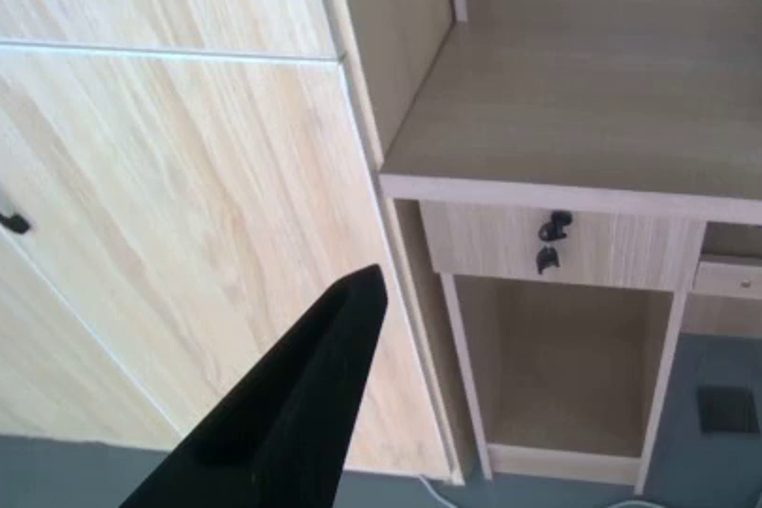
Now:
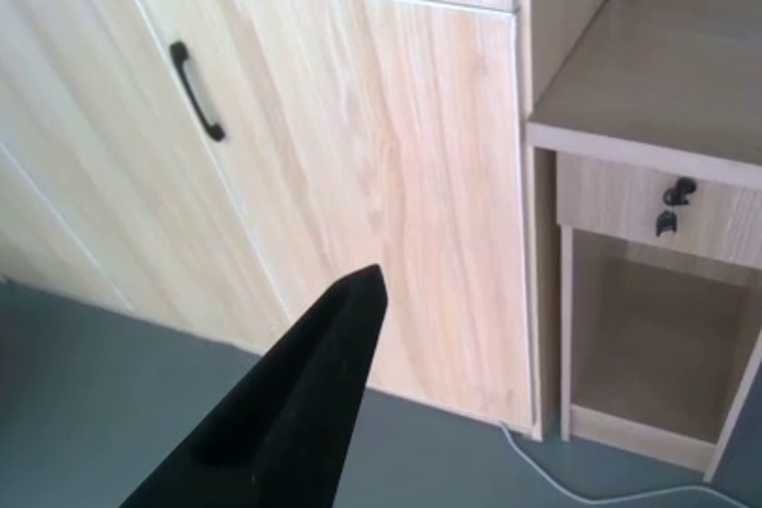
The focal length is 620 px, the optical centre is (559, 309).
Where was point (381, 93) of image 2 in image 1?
[206, 160]
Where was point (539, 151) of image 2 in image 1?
[399, 202]
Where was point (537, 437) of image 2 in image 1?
[458, 482]
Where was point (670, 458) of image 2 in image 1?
[598, 477]
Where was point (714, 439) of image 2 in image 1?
[638, 453]
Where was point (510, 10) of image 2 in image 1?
[335, 58]
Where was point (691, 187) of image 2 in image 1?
[566, 219]
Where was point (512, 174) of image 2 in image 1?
[375, 227]
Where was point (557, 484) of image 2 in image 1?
out of view
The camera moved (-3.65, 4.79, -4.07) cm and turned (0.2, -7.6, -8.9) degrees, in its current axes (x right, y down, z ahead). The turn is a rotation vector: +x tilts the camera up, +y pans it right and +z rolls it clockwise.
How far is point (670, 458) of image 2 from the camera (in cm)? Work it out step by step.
Match in image 1: (598, 477)
Lens distortion: small
Corrected for the turn = (598, 477) rotated by (-0.2, 7.6, 8.9) degrees = (654, 492)
Parallax in y = 492 - 458 = 34 px
Pixels from centre = 492 - 309 = 183 px
Depth = (focal length * move down - pixels from centre * move ahead) / parallax = (620 * 4.79 - 183 * (-4.07)) / 34 = (2969.8 - (-744.81)) / 34 = 3714.61 / 34 = 109.3 cm
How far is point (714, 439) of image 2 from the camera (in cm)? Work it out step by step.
Match in image 1: (638, 453)
Lens distortion: small
Corrected for the turn = (638, 453) rotated by (-0.2, 7.6, 8.9) degrees = (699, 476)
Parallax in y = 476 - 439 = 37 px
Pixels from centre = 476 - 309 = 167 px
Depth = (focal length * move down - pixels from centre * move ahead) / parallax = (620 * 4.79 - 167 * (-4.07)) / 37 = (2969.8 - (-679.69)) / 37 = 3649.49 / 37 = 98.6 cm
